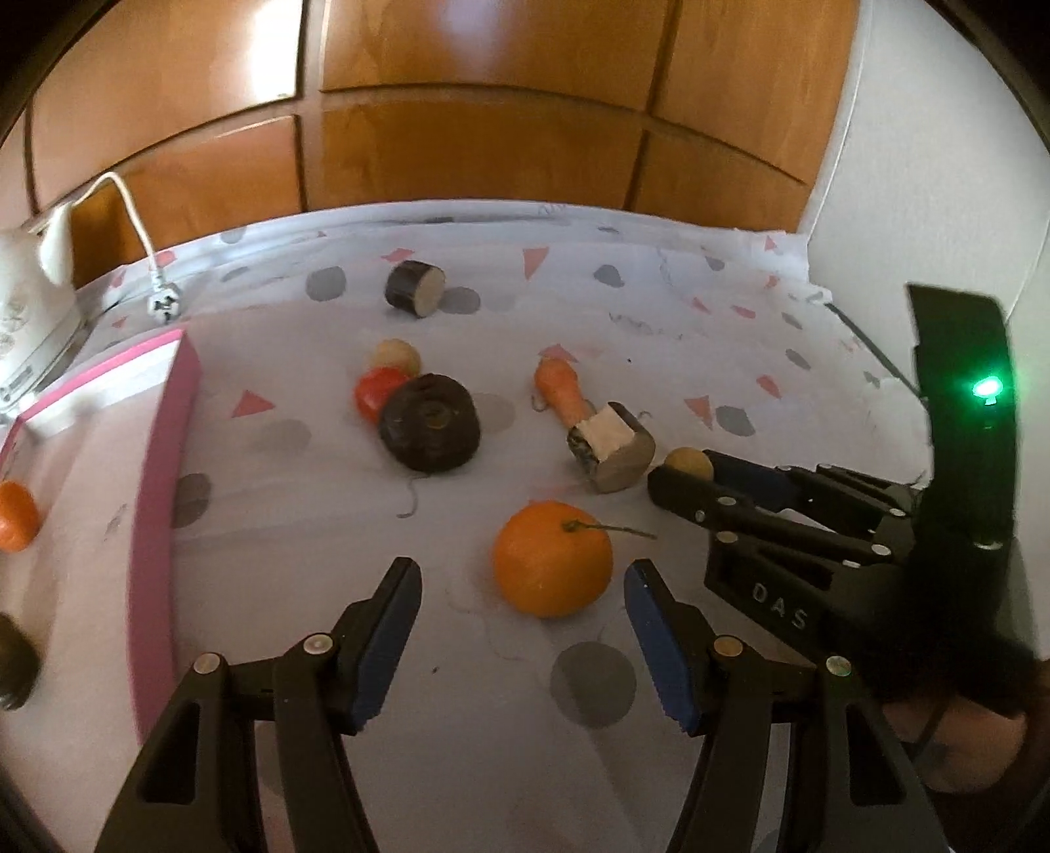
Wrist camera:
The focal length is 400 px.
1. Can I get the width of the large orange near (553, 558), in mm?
It measures about 40 millimeters.
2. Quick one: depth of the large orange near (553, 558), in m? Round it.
Approximately 0.12 meters.
